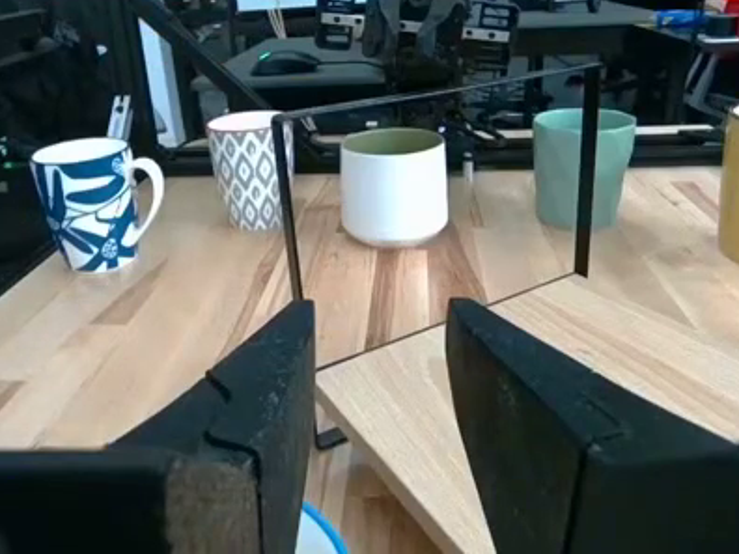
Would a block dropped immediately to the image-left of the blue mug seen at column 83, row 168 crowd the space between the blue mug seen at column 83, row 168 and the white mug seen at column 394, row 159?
no
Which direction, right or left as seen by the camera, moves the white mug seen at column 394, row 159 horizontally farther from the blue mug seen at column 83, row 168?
right
